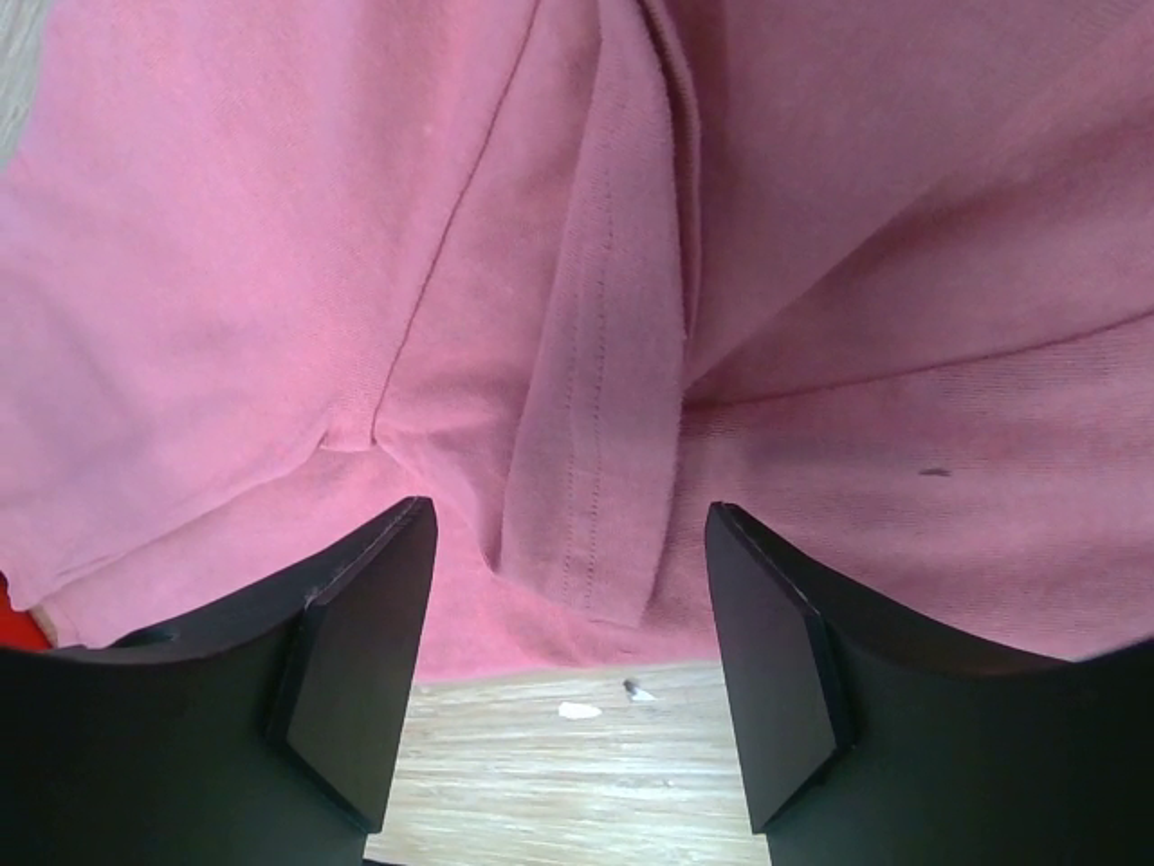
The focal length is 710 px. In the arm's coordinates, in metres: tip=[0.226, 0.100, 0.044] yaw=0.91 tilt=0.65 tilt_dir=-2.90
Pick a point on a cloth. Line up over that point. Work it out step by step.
Cloth: at (570, 271)
Spot straight below the gripper: (604, 482)
Error right in the picture ≈ -0.008 m
Error up in the picture ≈ 0.048 m
Picture right, in the arm's axes = (cos(yaw), sin(yaw)) = (cos(0.91), sin(0.91)) = (0.614, 0.790)
Picture up, in the arm's axes = (-sin(yaw), cos(yaw)) = (-0.790, 0.614)
Move = error right × picture right + error up × picture up = -0.008 × (0.614, 0.790) + 0.048 × (-0.790, 0.614) = (-0.043, 0.023) m
New position = tip + move = (0.226, 0.100) + (-0.043, 0.023) = (0.183, 0.123) m
Length of the move = √((-0.043)² + 0.023²) = 0.049 m
Already lined up (within 0.02 m)? 0.049 ≥ 0.02, so no
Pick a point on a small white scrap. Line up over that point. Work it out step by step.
Small white scrap: at (570, 711)
Spot straight below the gripper: (604, 482)
Error right in the picture ≈ -0.020 m
Error up in the picture ≈ -0.105 m
Picture right, in the arm's axes = (cos(yaw), sin(yaw)) = (cos(0.91), sin(0.91)) = (0.614, 0.790)
Picture up, in the arm's axes = (-sin(yaw), cos(yaw)) = (-0.790, 0.614)
Move = error right × picture right + error up × picture up = -0.020 × (0.614, 0.790) + (-0.105) × (-0.790, 0.614) = (0.071, -0.080) m
New position = tip + move = (0.226, 0.100) + (0.071, -0.080) = (0.297, 0.020) m
Length of the move = √(0.071² + (-0.080)²) = 0.107 m
Already lined up (within 0.02 m)? 0.107 ≥ 0.02, so no
